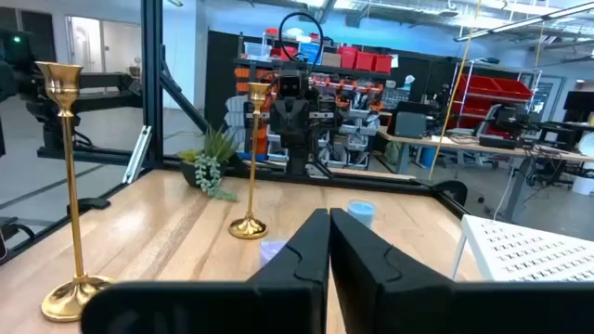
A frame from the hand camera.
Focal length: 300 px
For the next grasp on the shiny brass candle stick holder seen at (65, 301), shift left or shift right? Use a full sentence. Measured against the claw, the shiny brass candle stick holder seen at (65, 301) lies left.
Looking down the gripper's axis, how far ahead of the tips is the shiny brass candle stick holder seen at (65, 301) (centimeters)? Use a full sentence. The gripper's remaining advance to be level with the shiny brass candle stick holder seen at (65, 301) is 14.7 cm.
As the gripper's camera sees it, which way, up or down, to aim at the shiny brass candle stick holder seen at (65, 301)? Use a full sentence. Pointing the TCP at the shiny brass candle stick holder seen at (65, 301) means moving it in the image down.
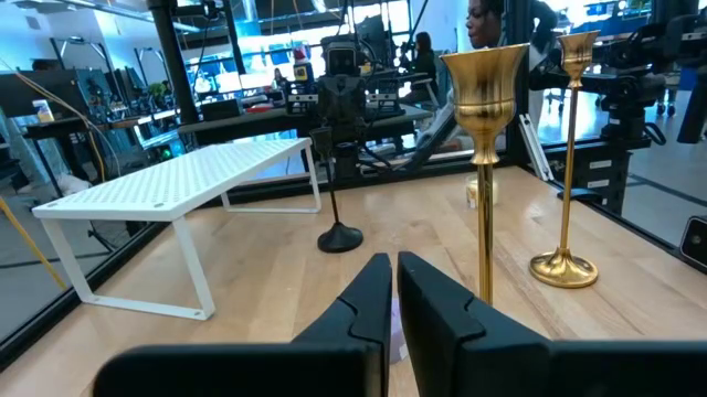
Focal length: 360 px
For the next grasp on the shiny brass candle stick holder seen at (482, 70), shift left or shift right? Use a full sentence. Measured against the claw, the shiny brass candle stick holder seen at (482, 70) lies right.
Looking down the gripper's axis, how far ahead of the tips is the shiny brass candle stick holder seen at (482, 70) (centimeters)? Use a full sentence. The gripper's remaining advance to be level with the shiny brass candle stick holder seen at (482, 70) is 3.9 cm.
As the gripper's camera sees it, which way, up or down, to aim at the shiny brass candle stick holder seen at (482, 70)? Use a full sentence. Pointing the TCP at the shiny brass candle stick holder seen at (482, 70) means moving it in the image up.
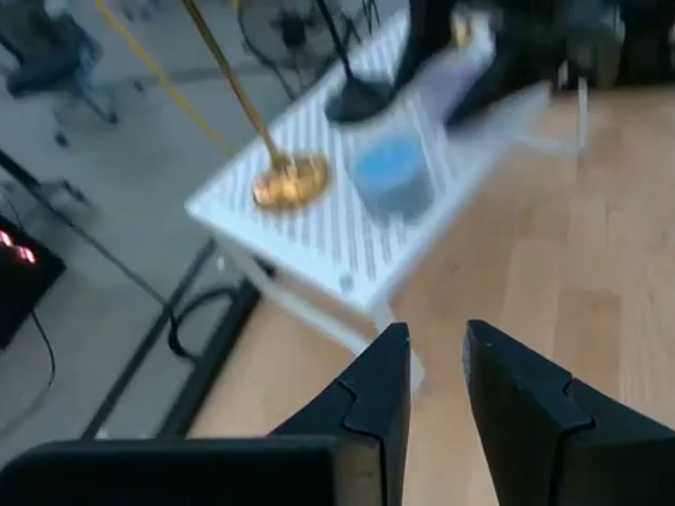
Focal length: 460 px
For the next grasp on the shiny brass candle stick holder seen at (291, 184), shift left or shift right? Use a full sentence. Measured against the claw, the shiny brass candle stick holder seen at (291, 184) lies left.
Looking down the gripper's axis, how far ahead of the tips is the shiny brass candle stick holder seen at (291, 184) (centimeters)? Use a full sentence. The gripper's remaining advance to be level with the shiny brass candle stick holder seen at (291, 184) is 25.0 cm.
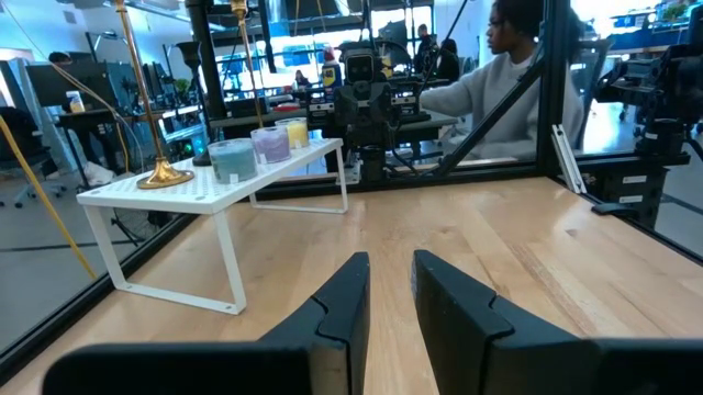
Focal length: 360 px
For the next grasp on the shiny brass candle stick holder seen at (167, 177), shift left or shift right? Use a full sentence. Measured against the claw, the shiny brass candle stick holder seen at (167, 177) lies left.
Looking down the gripper's axis, how far ahead of the tips is the shiny brass candle stick holder seen at (167, 177) (centimeters)? Use a full sentence. The gripper's remaining advance to be level with the shiny brass candle stick holder seen at (167, 177) is 31.8 cm.
